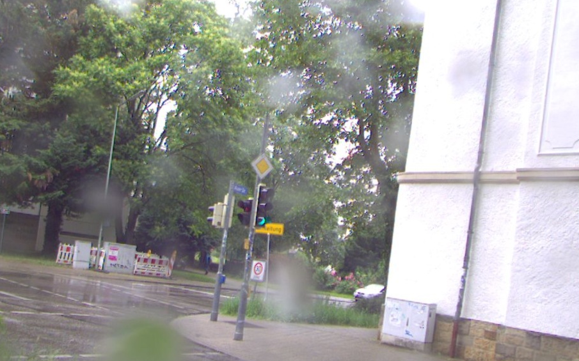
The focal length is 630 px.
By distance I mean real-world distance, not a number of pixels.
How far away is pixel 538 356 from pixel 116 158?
96.9ft

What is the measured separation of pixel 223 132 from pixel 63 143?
8810mm

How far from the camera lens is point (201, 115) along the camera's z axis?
117 feet

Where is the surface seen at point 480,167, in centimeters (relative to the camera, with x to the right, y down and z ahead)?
(400, -24, 1377)

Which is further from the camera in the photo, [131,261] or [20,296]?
[131,261]

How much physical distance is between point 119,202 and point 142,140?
6.94m

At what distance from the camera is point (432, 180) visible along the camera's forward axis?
14.6 m

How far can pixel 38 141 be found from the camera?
32.9 metres

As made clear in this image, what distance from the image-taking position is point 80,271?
30672mm

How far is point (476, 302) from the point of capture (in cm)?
1343

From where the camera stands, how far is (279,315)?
57.1 ft

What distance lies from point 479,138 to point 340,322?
7.49m

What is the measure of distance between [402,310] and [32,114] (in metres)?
26.0

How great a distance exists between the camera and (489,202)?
1368 cm

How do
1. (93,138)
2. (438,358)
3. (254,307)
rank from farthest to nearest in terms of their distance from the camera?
(93,138)
(254,307)
(438,358)

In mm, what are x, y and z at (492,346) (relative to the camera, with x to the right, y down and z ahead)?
(4136, 3271, 12897)

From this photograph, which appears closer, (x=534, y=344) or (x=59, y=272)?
(x=534, y=344)

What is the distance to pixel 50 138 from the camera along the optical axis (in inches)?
1273

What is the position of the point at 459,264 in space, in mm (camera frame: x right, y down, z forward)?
(3663, 1763, 13878)

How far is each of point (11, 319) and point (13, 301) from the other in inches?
125

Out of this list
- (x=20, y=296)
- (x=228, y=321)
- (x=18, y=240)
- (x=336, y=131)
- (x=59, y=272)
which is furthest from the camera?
(x=18, y=240)

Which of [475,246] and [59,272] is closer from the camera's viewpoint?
[475,246]

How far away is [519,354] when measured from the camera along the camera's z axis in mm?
12222
